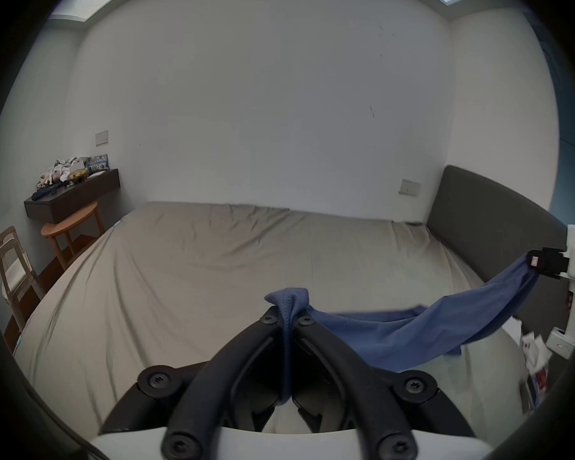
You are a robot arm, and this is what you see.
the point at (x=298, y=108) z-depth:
786mm
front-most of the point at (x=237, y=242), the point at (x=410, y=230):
The point at (x=237, y=242)
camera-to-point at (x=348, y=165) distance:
939mm
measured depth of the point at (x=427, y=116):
765mm
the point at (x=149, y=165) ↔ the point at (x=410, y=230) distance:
1720mm
